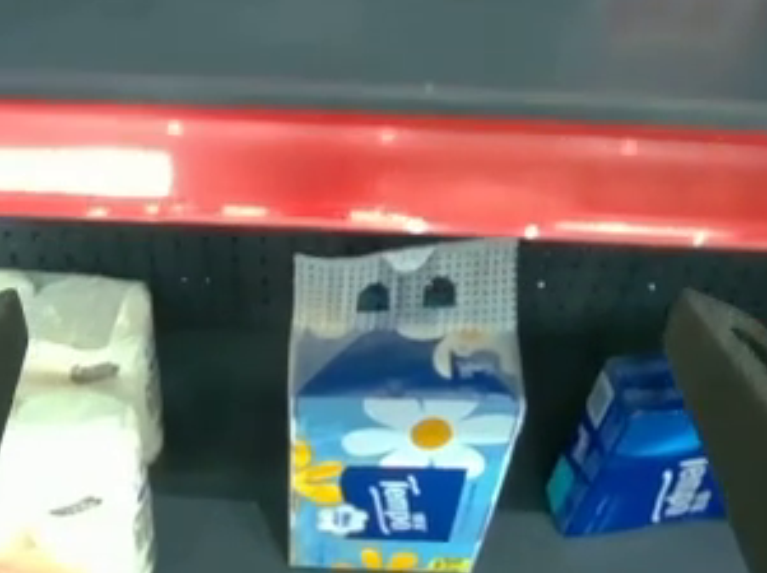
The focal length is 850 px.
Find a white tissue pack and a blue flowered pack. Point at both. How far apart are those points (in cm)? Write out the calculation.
White tissue pack: at (62, 553), depth ≈ 54.9 cm
Blue flowered pack: at (408, 373), depth ≈ 48.5 cm
Gap in the image plane ≈ 24.7 cm
Depth gap = 54.9 - 48.5 = 6.4 cm
Distance = √(gap in the image plane² + depth gap²) = √(24.7² + 6.4²) = 25.5 cm
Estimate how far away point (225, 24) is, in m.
0.320
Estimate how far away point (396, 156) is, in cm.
28.5
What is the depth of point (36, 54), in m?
0.300
